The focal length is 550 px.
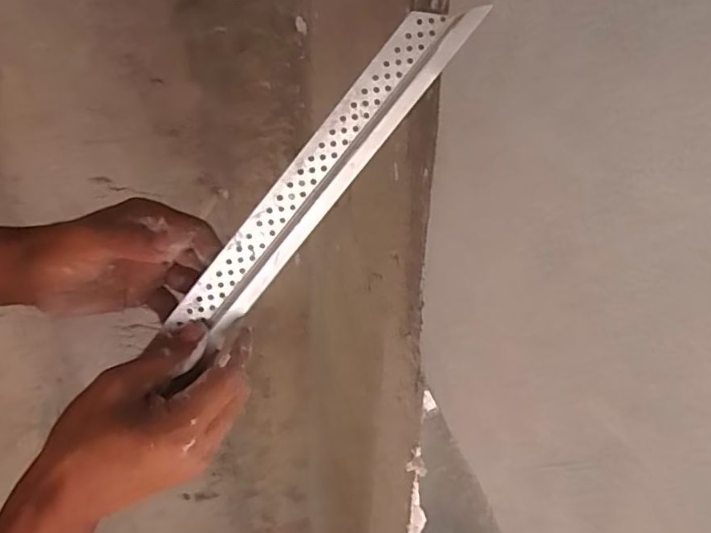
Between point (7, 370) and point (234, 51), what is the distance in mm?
816

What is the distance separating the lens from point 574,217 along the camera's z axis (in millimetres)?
260

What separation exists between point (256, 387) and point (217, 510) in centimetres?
44.7

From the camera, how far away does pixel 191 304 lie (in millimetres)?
377

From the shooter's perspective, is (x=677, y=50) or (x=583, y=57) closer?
(x=677, y=50)

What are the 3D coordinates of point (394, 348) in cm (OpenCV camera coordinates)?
(4.4, 8.9, 61.4)

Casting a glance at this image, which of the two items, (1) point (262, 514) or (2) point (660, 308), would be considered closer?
(2) point (660, 308)

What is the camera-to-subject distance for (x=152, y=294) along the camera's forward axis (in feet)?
1.36

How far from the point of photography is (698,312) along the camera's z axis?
0.646 feet

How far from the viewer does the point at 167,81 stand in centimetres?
95.2

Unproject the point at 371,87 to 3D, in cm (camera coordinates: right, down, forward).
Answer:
(1.1, -11.5, 34.0)

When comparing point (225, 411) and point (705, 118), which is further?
point (225, 411)

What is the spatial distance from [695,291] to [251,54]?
90.2 centimetres

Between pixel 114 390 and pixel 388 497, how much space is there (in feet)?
1.97

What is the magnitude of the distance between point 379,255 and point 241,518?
1.21 meters

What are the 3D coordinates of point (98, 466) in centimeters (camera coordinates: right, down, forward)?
(-14.1, 10.9, 31.7)

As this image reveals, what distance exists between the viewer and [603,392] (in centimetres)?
25.8

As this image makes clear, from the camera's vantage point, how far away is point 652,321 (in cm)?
22.0

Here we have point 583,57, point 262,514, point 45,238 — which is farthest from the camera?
point 262,514

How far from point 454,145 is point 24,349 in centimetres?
110.8

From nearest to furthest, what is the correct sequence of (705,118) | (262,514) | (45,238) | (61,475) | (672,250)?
(705,118) → (672,250) → (61,475) → (45,238) → (262,514)

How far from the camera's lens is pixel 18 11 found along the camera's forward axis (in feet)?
2.77

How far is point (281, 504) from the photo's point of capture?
1.58 m
